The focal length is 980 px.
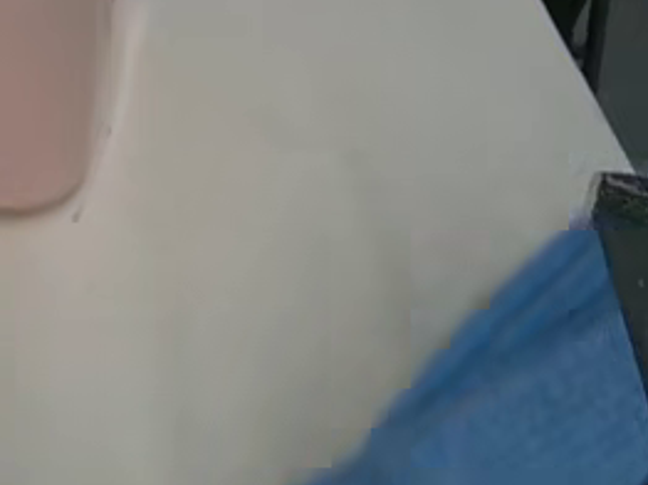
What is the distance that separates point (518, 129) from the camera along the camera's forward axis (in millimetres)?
391

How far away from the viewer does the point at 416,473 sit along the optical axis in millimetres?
261

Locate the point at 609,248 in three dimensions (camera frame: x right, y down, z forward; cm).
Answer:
(2.8, 0.0, 10.2)

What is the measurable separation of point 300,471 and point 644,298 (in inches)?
7.35

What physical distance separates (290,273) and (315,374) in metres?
0.040

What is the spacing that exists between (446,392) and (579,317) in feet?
0.145

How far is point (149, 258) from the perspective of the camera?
1.049 feet

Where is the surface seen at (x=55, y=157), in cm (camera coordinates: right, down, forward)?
(-8.8, -2.8, 31.3)

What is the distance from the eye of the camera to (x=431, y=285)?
12.79 inches

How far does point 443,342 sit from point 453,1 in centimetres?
20.7

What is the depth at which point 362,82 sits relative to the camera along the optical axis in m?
0.401

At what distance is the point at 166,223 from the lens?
332 millimetres

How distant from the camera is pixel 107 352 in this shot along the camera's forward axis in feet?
0.958

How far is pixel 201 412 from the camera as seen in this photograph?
11.06 inches

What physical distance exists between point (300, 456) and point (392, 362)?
43 mm

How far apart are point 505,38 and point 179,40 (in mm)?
144

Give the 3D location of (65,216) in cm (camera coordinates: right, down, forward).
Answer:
(-8.8, -0.9, 32.9)

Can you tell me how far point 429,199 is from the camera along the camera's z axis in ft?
1.166
